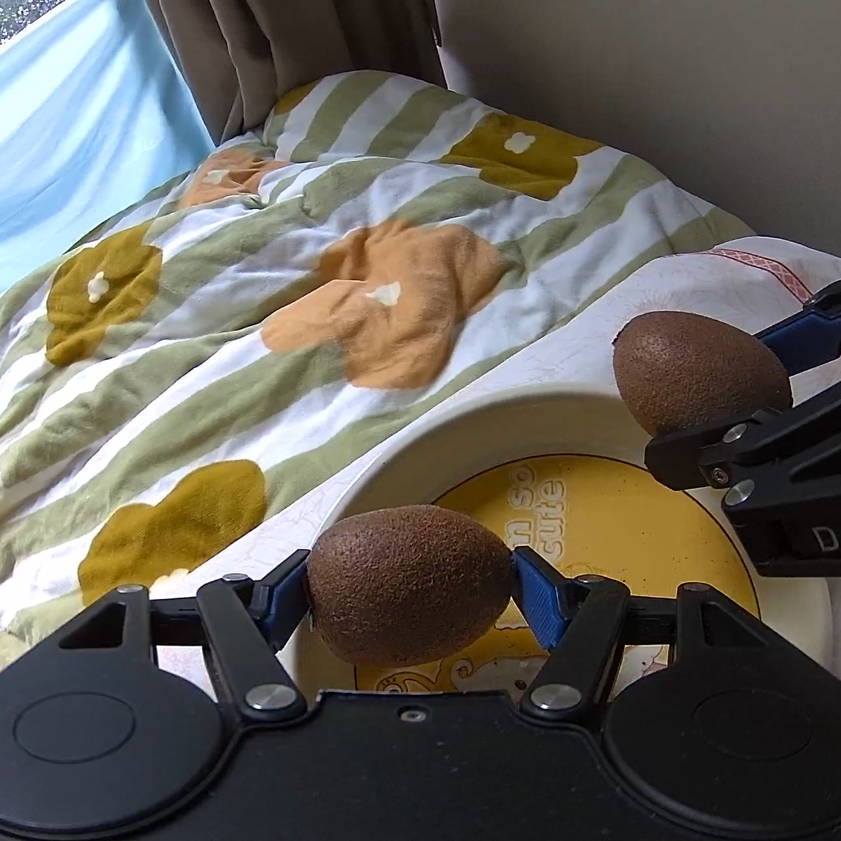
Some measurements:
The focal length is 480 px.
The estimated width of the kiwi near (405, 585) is 6 cm.
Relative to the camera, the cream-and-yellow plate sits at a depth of 20 cm.
